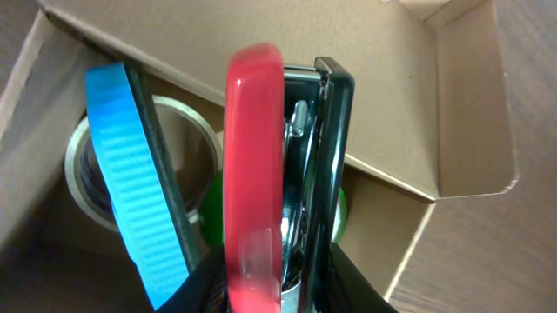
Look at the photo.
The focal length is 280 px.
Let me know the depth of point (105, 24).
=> 0.09 meters
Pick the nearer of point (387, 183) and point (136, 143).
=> Point (136, 143)
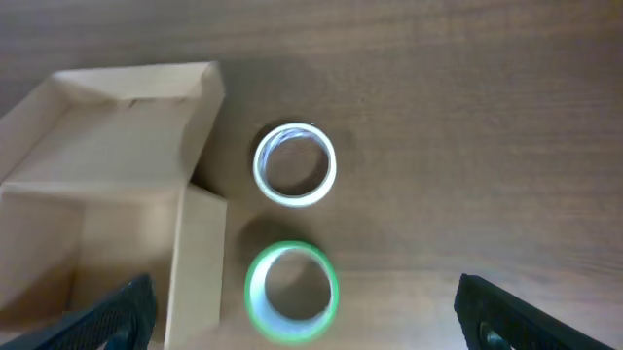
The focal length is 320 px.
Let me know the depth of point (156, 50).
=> 0.43 meters
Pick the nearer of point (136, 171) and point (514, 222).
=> Point (136, 171)
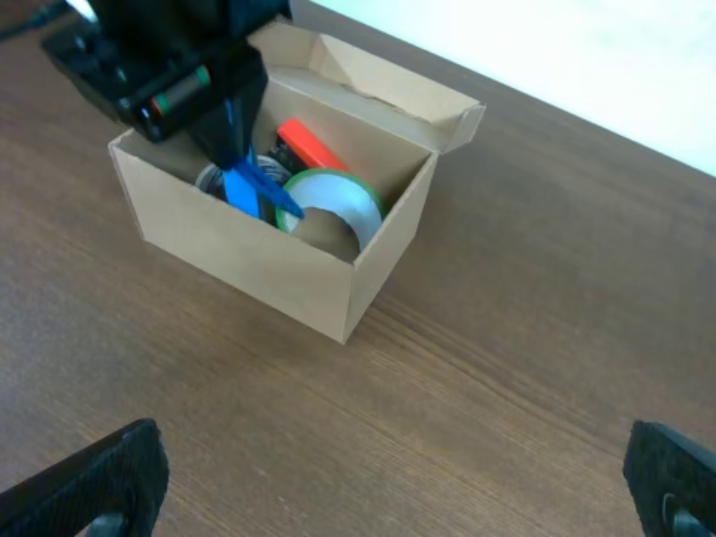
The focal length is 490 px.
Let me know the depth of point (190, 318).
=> 0.38 meters
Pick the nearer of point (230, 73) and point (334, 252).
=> Point (230, 73)
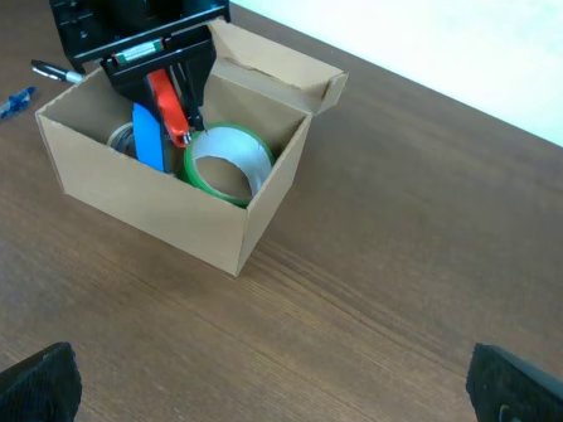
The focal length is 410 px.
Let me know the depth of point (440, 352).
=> 0.37 meters
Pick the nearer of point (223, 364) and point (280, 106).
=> Point (223, 364)
